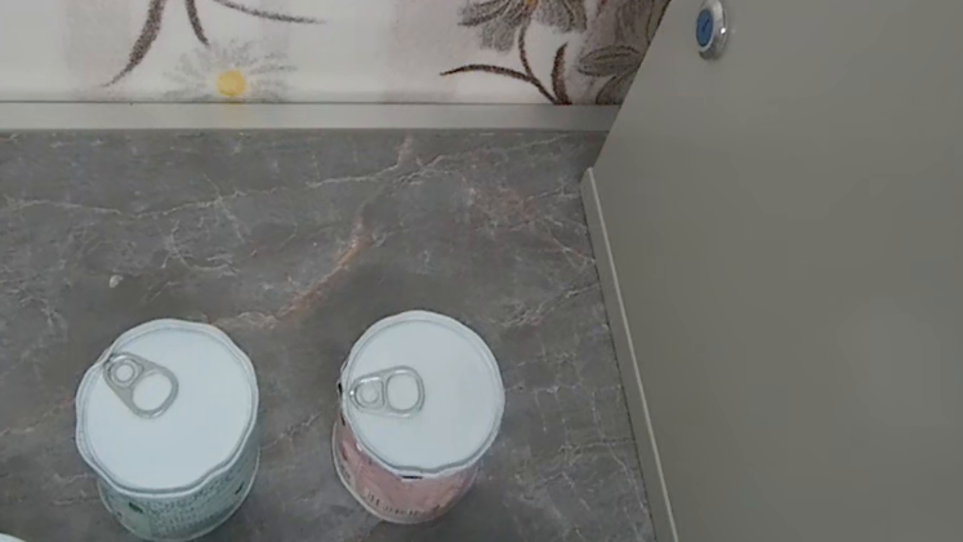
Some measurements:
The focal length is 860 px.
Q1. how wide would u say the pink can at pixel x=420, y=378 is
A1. 2.8 in or so.

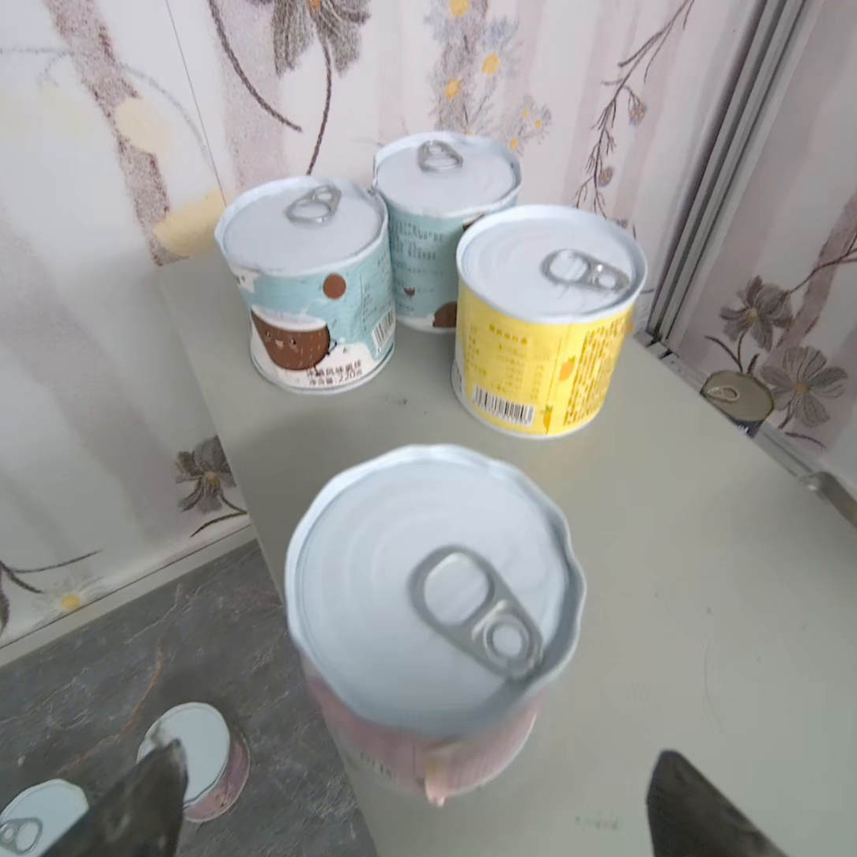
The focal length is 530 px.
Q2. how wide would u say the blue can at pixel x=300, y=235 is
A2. 2.6 in or so.

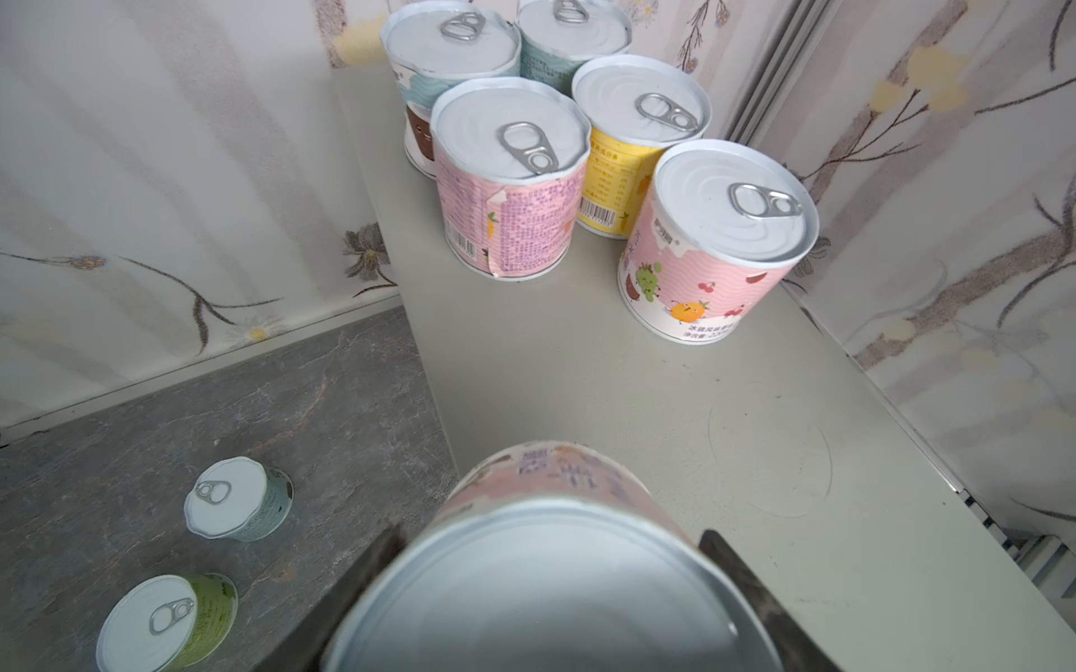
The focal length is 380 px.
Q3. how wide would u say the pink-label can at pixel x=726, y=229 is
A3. 2.6 in or so.

